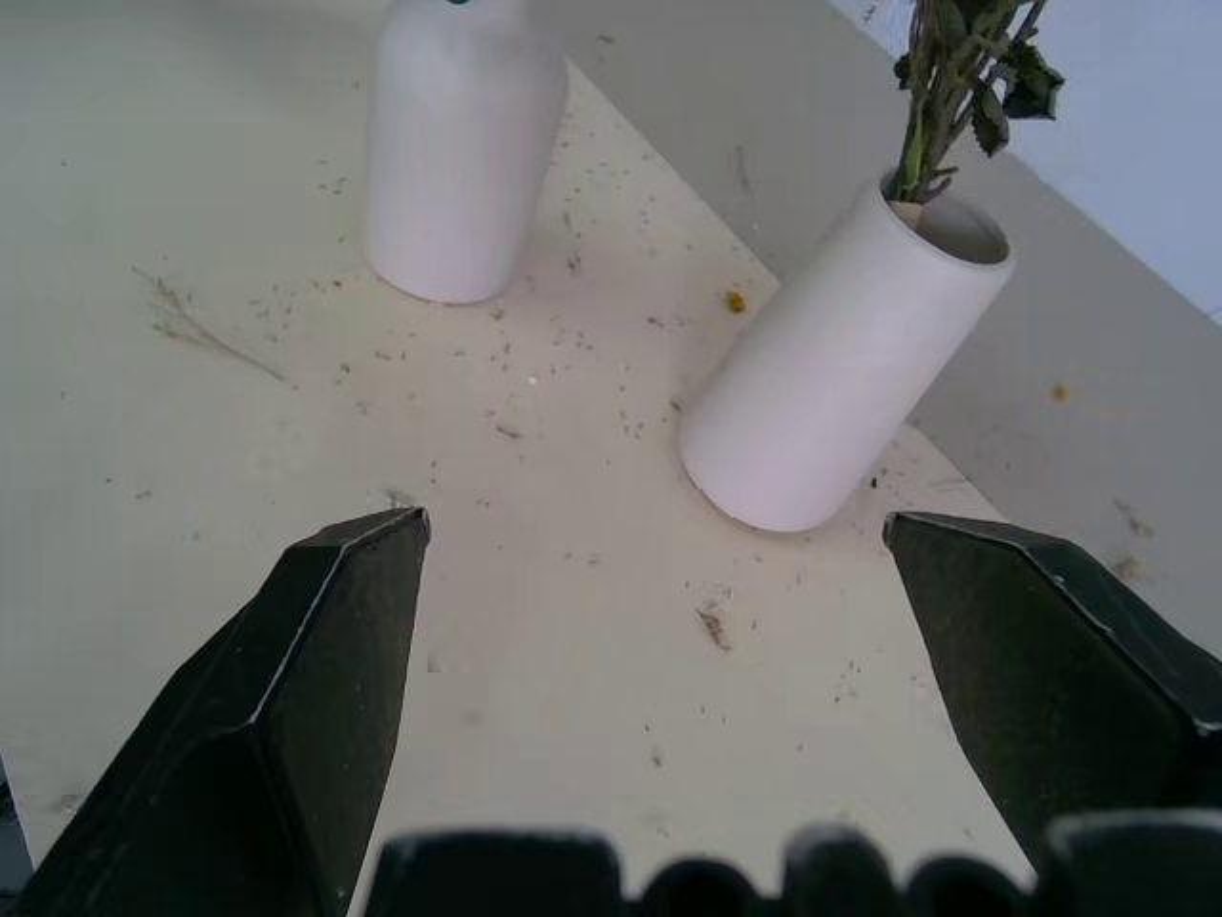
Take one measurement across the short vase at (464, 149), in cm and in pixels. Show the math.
Physical size: about 7.4 cm
Endpoints: (368, 141), (550, 157)
Apparent size = sqrt((550 - 368)^2 + (157 - 141)^2) = 183 px
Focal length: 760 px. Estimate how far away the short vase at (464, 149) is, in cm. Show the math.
Depth = focal length * physical size / apparent size = 760 * 7.4 / 183 = 30.7 cm
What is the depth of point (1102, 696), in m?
0.065
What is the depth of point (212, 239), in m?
0.327
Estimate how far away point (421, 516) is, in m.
0.104
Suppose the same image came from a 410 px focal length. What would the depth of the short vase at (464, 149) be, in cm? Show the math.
Depth = focal length * physical size / apparent size = 410 * 7.4 / 183 = 16.6 cm
